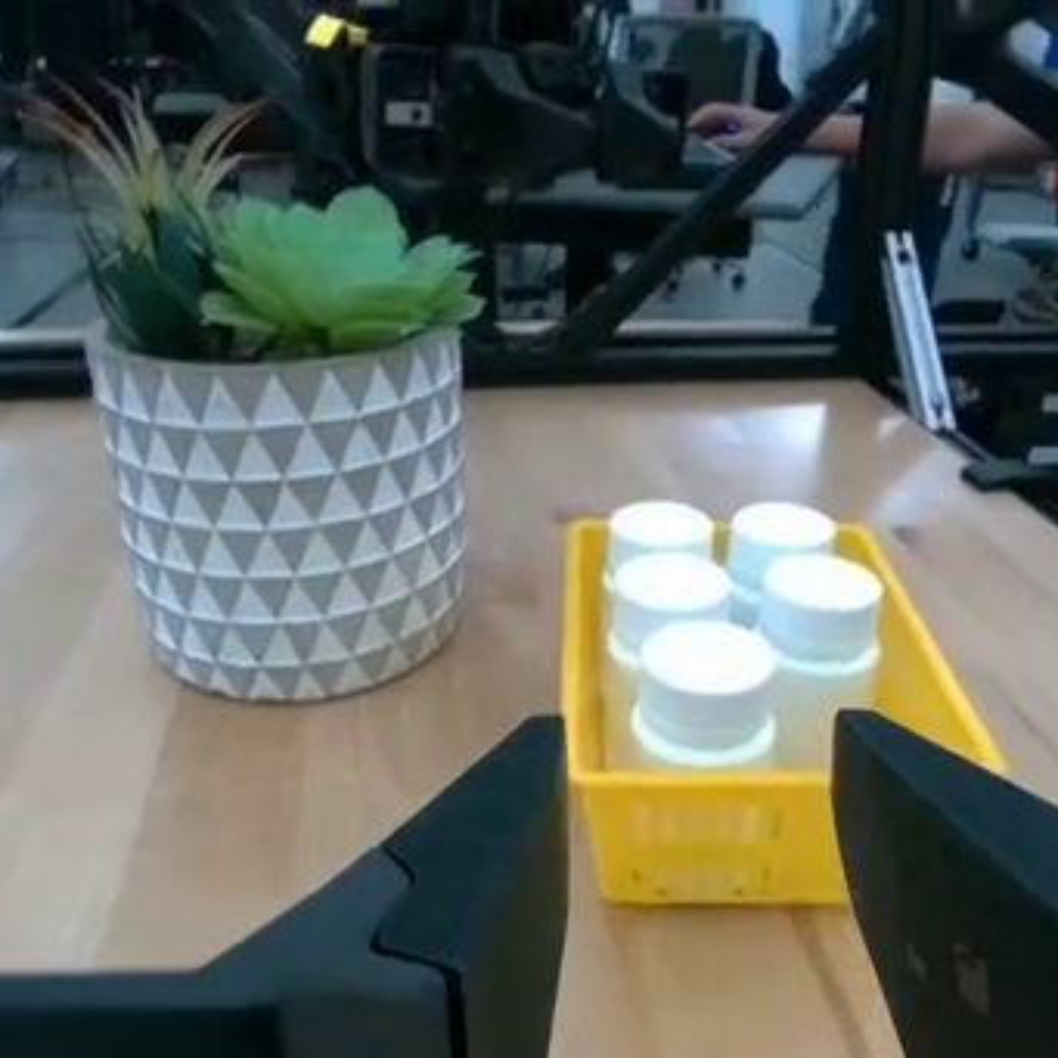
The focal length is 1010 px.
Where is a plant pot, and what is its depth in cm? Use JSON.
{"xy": [286, 463], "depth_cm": 32.7}
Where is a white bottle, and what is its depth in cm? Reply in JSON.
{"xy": [705, 730], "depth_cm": 26.3}
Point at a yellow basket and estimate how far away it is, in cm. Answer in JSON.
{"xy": [705, 839], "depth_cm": 26.3}
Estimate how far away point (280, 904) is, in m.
0.287
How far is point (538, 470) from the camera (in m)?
0.581
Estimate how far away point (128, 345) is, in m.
0.326
